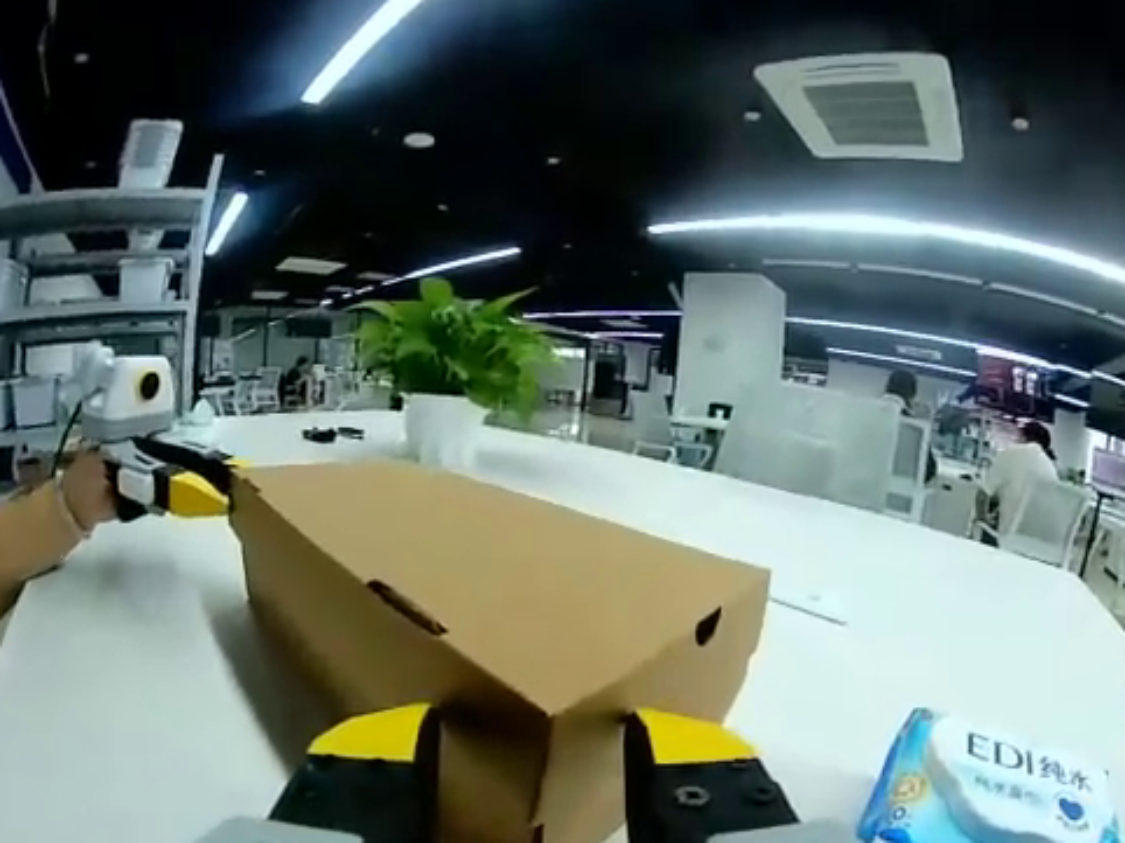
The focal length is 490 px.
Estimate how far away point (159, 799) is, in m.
0.132
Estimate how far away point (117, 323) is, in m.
1.817
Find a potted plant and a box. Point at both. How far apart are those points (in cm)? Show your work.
Potted plant: at (460, 360), depth ≈ 78.9 cm
Box: at (409, 582), depth ≈ 15.2 cm
Gap across the image ≈ 25.3 cm
Depth gap = 78.9 - 15.2 = 63.7 cm
Distance = √(gap across the image² + depth gap²) = √(25.3² + 63.7²) = 68.5 cm
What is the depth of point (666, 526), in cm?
59.6
